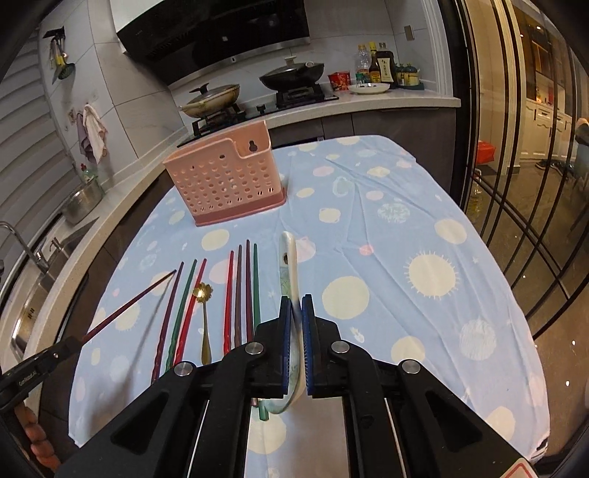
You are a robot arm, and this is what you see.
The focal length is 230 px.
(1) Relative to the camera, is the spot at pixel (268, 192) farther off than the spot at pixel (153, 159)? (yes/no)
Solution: No.
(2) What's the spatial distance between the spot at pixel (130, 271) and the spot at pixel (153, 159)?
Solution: Approximately 797 mm.
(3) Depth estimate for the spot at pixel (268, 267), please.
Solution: Approximately 296 mm.
